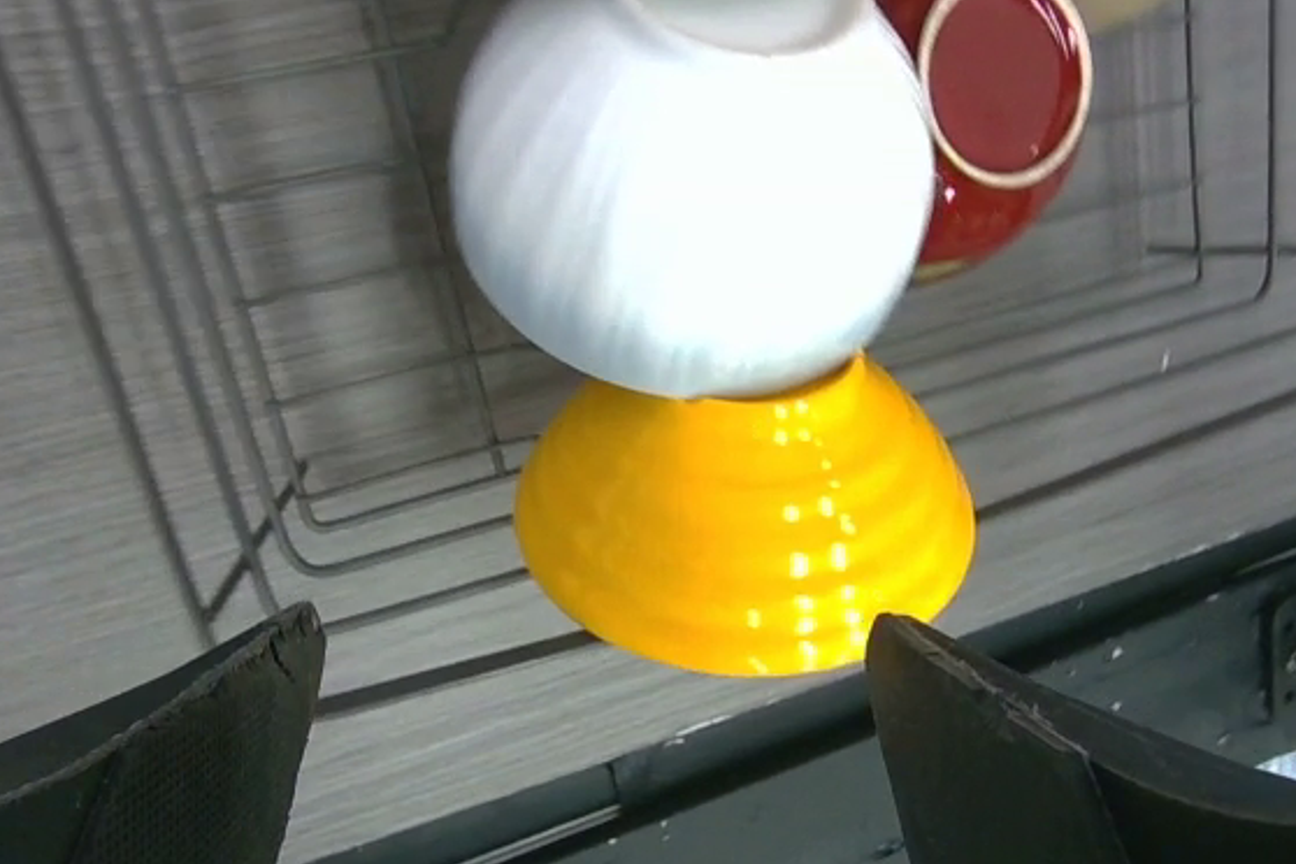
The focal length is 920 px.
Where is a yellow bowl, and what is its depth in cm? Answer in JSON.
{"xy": [732, 540], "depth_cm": 20.8}
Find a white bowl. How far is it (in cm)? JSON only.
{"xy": [693, 163], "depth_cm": 17.9}
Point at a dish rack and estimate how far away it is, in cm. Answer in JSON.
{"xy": [263, 94], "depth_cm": 27.1}
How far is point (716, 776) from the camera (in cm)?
38.7
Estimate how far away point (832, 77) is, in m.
0.183
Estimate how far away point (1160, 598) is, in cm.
44.3
